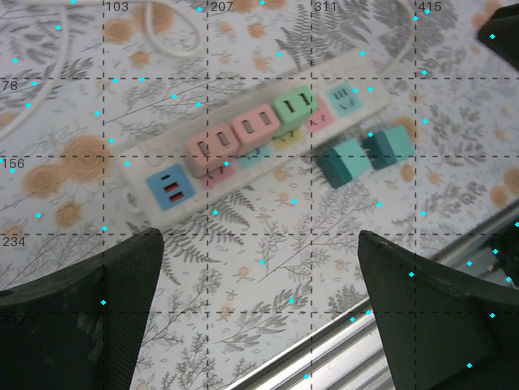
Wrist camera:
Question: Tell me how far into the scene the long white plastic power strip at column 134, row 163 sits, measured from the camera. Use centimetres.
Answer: About 28.4 centimetres from the camera.

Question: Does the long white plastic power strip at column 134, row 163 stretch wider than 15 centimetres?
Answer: no

